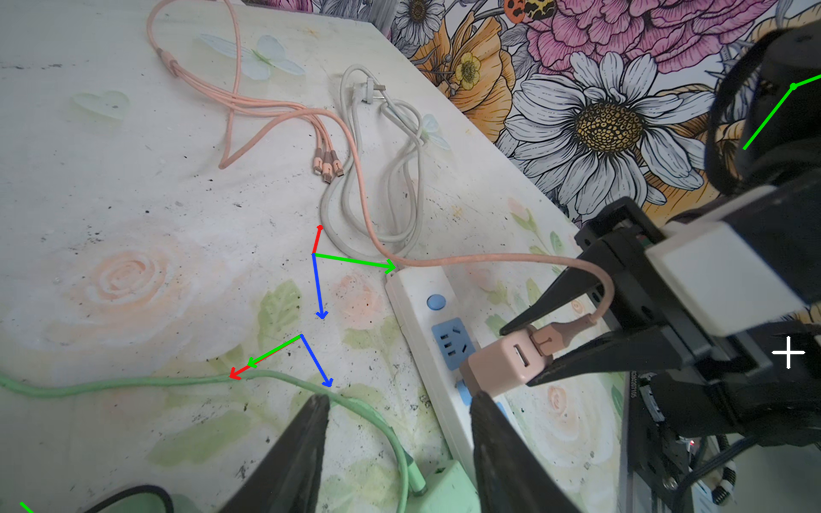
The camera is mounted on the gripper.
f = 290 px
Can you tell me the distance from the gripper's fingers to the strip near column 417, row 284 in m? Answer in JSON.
{"answer_m": 0.156}

